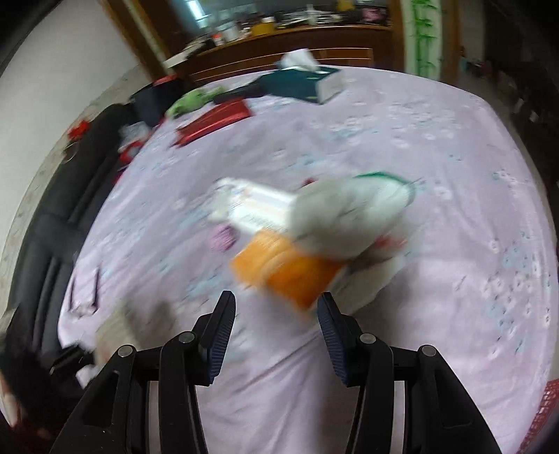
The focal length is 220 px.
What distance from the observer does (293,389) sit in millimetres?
155

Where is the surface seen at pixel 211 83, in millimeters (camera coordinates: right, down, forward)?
(-217, -531, 556)

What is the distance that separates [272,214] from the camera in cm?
21.8

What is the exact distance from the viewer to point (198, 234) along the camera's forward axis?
0.261 metres

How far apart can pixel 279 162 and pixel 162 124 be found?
460 mm

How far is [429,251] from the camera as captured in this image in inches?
6.87

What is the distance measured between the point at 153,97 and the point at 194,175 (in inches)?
40.67

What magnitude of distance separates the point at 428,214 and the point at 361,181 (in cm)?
11.3

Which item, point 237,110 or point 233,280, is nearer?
point 233,280

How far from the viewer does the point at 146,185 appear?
362 mm

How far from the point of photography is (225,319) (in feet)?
0.314

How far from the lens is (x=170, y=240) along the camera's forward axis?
27.3 centimetres

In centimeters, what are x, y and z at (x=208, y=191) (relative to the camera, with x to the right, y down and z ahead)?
(-9.7, -7.1, 29.3)

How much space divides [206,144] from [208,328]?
1.206ft

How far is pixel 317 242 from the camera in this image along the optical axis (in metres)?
0.132

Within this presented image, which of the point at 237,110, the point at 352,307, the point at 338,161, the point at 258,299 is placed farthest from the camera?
the point at 237,110

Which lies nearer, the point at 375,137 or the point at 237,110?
the point at 375,137

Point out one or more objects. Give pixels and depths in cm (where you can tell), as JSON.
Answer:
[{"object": "orange box", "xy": [289, 269]}, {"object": "wad", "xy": [342, 217], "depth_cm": 13.0}, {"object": "black sofa", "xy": [52, 223]}]
